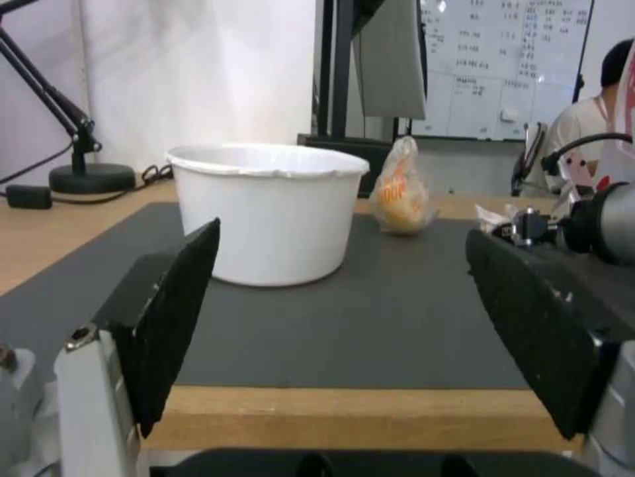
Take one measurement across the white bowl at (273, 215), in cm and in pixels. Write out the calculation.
Physical size ≈ 17.4 cm
Edge pixels: (181, 215), (352, 215)
Size in the image = 352 − 181 = 171 px
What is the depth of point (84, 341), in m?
0.070
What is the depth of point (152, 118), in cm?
79.0
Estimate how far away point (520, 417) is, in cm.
20.9
